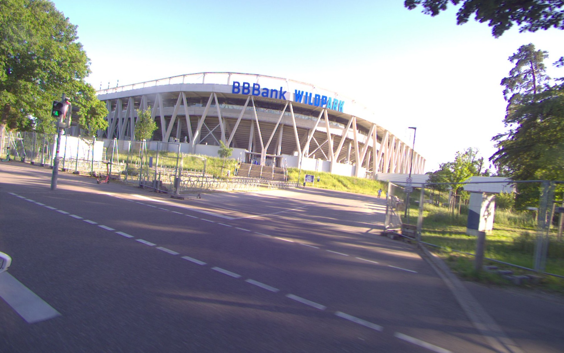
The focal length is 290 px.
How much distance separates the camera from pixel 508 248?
33.4ft

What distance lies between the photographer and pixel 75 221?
6626 mm

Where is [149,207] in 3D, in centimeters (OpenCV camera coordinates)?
(-463, 76, 1005)

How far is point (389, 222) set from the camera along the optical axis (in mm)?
12324

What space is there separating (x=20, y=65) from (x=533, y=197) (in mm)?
58437

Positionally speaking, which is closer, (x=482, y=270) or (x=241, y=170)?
(x=482, y=270)

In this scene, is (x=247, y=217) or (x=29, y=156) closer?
(x=247, y=217)

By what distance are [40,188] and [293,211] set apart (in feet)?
37.0

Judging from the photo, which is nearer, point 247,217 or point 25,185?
point 247,217

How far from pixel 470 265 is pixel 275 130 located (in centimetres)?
7111

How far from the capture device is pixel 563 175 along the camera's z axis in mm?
13872

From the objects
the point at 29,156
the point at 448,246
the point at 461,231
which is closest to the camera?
the point at 448,246

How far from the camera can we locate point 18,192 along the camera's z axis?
31.7 ft

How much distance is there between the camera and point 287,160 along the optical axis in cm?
7702

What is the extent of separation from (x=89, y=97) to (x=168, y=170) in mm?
45700

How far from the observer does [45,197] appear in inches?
369

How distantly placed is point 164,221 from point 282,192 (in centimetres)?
2265

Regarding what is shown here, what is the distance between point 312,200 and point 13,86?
36068mm

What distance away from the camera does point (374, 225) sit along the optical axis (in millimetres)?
14664

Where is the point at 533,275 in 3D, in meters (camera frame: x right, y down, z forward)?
(4.99, 1.74, 5.77)

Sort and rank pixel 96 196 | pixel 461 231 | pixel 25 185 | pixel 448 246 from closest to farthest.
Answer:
pixel 448 246 → pixel 96 196 → pixel 25 185 → pixel 461 231

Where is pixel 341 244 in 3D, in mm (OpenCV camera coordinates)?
(1570, 1564, 7815)

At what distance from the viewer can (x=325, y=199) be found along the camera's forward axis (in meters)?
29.1
